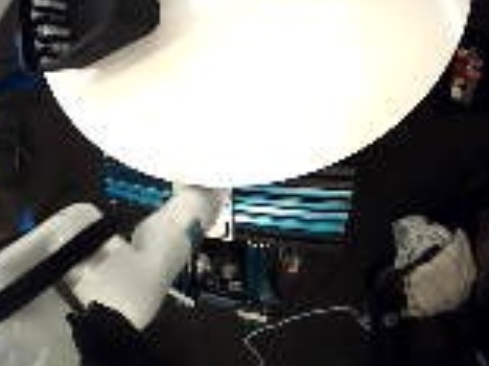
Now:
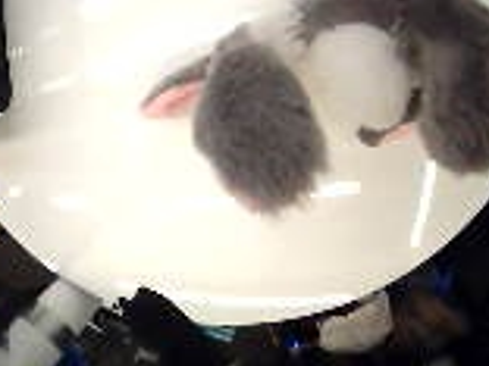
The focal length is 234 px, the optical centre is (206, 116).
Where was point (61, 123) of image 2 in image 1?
[210, 19]
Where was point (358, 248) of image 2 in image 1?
[409, 41]
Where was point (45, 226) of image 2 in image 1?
[179, 122]
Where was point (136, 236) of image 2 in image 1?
[270, 81]
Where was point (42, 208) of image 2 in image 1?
[180, 101]
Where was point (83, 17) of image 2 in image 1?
out of view
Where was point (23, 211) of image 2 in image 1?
[154, 119]
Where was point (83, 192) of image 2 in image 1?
[226, 63]
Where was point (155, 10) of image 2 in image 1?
out of view
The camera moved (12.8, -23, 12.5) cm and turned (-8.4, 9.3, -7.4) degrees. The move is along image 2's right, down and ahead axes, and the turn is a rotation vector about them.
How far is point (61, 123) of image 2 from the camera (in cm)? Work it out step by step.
In image 1: (210, 19)
Lens distortion: too large to triangulate
Estimated depth ≈ 22.9 cm
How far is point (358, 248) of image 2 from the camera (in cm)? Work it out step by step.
In image 1: (409, 41)
Lens distortion: too large to triangulate
Estimated depth ≈ 16.6 cm
